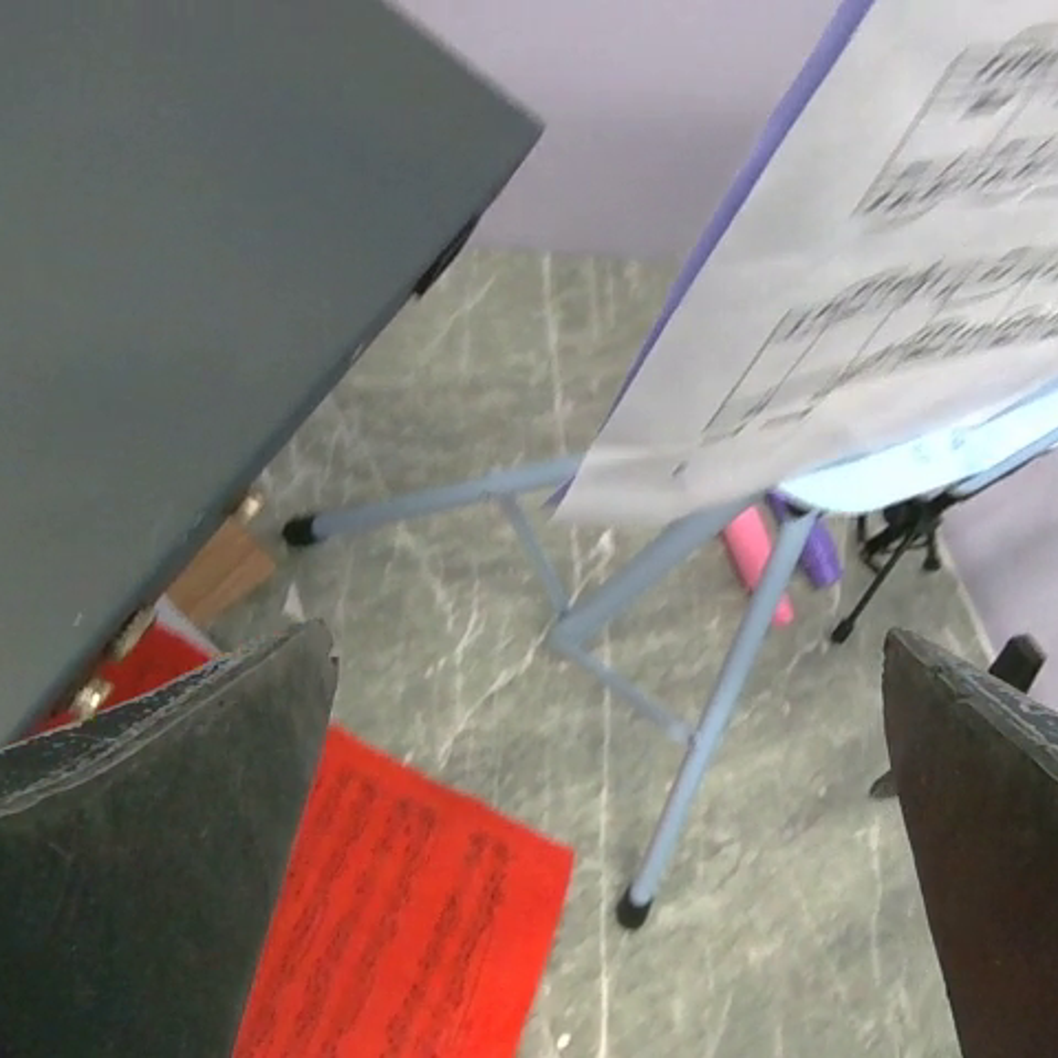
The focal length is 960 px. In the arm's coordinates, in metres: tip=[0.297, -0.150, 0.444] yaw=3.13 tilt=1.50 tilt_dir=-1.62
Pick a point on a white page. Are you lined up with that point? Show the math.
White page: at (1050, 153)
Spot straight below the gripper: (373, 837)
Error right in the image ≈ 0.028 m
Error up in the image ≈ 0.052 m
Image right, in the arm's axes = (cos(yaw), sin(yaw)) = (cos(3.13), sin(3.13)) = (-1.000, 0.012)
Image up, in the arm's axes = (-sin(yaw), cos(yaw)) = (-0.012, -1.000)
Move = error right × image right + error up × image up = 0.028 × (-1.000, 0.012) + 0.052 × (-0.012, -1.000) = (-0.029, -0.052) m
New position = tip + move = (0.297, -0.150) + (-0.029, -0.052) = (0.268, -0.202) m
Length of the move = √((-0.029)² + (-0.052)²) = 0.060 m
Lined up (within 0.02 m)? 0.060 ≥ 0.02, so no
